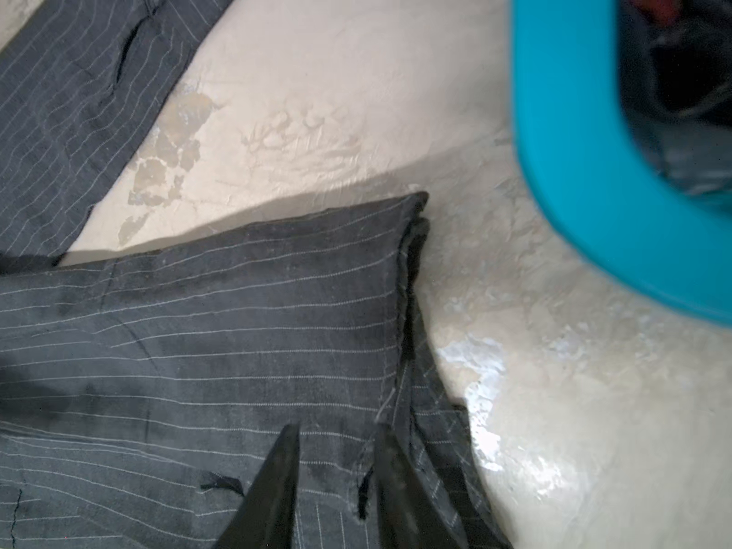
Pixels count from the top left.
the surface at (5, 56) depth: 216 mm
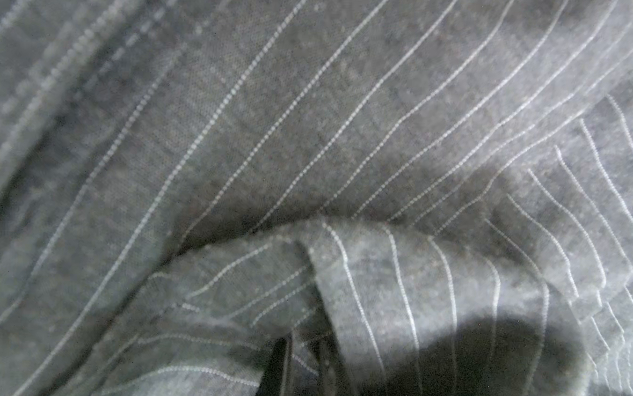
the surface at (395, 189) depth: 99 mm
